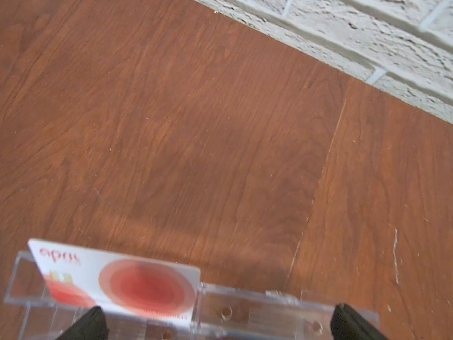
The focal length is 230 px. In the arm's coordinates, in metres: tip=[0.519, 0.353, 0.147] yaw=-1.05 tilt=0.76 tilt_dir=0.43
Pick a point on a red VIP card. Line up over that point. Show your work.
Red VIP card: pixel (131, 284)
Where the gripper would land: (206, 285)
Offset right in the picture ≈ -0.044 m
Offset up in the picture ≈ 0.009 m
Picture right, in the arm's axes = (cos(yaw), sin(yaw)) = (cos(-1.05), sin(-1.05)) = (0.498, -0.867)
Picture up, in the arm's axes = (-sin(yaw), cos(yaw)) = (0.867, 0.498)
Move = offset right × picture right + offset up × picture up = -0.044 × (0.498, -0.867) + 0.009 × (0.867, 0.498) = (-0.014, 0.043) m
Goal = tip + move = (0.519, 0.353) + (-0.014, 0.043) = (0.505, 0.396) m
Length of the move = √((-0.014)² + 0.043²) = 0.045 m
Lined up before moving (within 0.02 m)? 0.045 ≥ 0.02, so no
